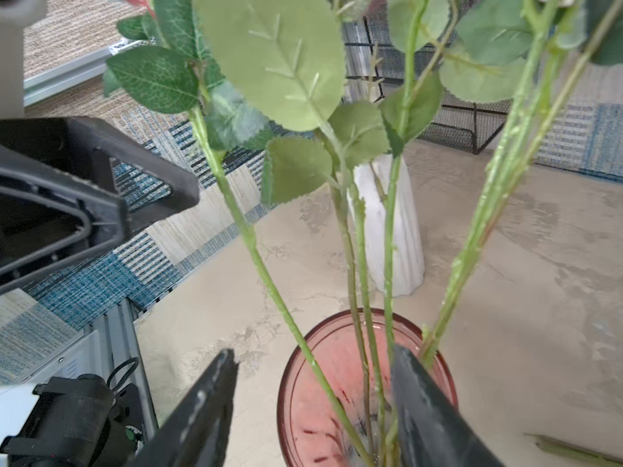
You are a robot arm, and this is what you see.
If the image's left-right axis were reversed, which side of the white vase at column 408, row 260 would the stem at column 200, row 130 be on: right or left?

Right.

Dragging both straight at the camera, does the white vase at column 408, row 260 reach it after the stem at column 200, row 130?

Yes.

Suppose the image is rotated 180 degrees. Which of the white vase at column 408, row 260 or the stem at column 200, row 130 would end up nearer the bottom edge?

The stem.

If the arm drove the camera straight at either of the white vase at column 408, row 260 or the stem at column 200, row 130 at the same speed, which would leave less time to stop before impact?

The stem.

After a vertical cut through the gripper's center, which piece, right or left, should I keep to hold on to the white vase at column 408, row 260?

Right.

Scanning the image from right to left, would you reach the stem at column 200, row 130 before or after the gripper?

After.

